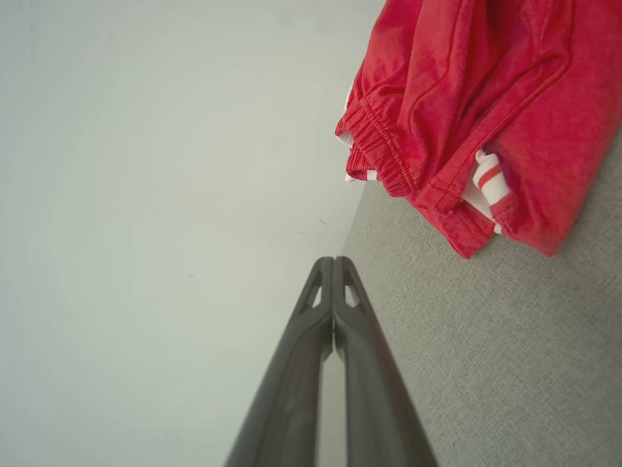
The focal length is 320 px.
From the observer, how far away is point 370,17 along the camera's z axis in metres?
0.457

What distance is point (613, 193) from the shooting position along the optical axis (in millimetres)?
110

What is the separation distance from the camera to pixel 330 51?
48.2 cm

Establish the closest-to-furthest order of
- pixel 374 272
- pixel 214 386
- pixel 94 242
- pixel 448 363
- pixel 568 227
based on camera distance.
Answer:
pixel 568 227 < pixel 448 363 < pixel 374 272 < pixel 94 242 < pixel 214 386

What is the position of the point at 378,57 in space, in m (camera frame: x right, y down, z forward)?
(0.038, -0.101, 0.179)

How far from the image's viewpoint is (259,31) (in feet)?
1.550

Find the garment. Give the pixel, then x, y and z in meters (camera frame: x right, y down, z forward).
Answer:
(488,97), at (0.083, -0.064, 0.142)

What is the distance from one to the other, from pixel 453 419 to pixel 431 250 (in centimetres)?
10.3

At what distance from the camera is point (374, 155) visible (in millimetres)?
169

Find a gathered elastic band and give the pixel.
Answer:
(378, 152)

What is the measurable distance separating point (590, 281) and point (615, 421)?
2.00 inches

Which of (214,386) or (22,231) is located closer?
(22,231)

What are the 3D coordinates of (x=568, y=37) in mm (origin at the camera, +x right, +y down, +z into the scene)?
(100, -77, 112)

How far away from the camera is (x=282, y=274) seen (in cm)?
69.4

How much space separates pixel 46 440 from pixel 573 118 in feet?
4.253

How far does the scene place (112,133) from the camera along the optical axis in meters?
0.546

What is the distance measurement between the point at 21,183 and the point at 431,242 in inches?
26.04

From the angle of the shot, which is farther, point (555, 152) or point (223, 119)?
point (223, 119)

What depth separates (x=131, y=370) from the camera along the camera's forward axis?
82.1 centimetres
